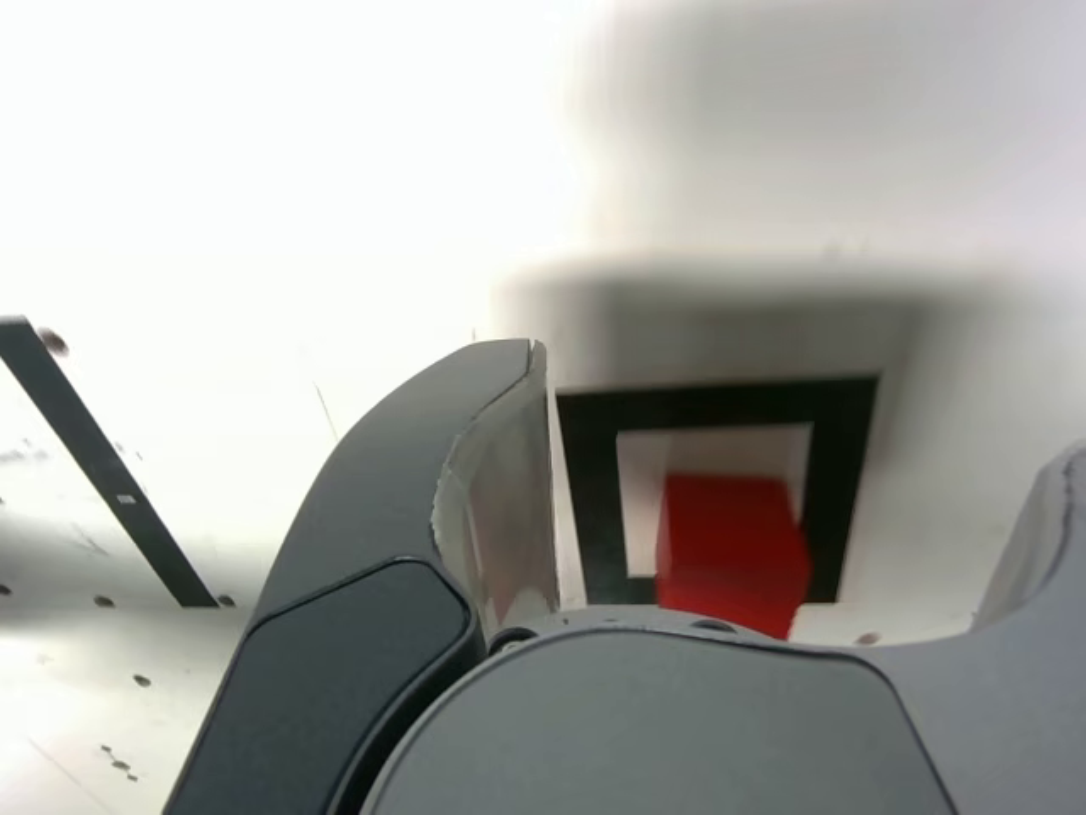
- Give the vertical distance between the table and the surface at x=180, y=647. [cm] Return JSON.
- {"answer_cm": 0.0}
